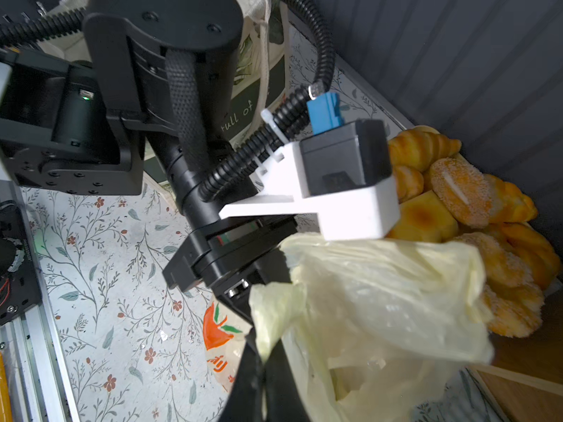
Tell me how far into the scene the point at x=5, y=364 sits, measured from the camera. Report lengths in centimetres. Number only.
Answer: 34.1
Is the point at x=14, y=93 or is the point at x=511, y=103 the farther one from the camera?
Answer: point at x=511, y=103
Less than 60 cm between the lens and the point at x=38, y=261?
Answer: Yes
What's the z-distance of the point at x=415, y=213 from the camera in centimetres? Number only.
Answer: 38.0
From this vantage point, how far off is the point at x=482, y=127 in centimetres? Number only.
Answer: 42.3
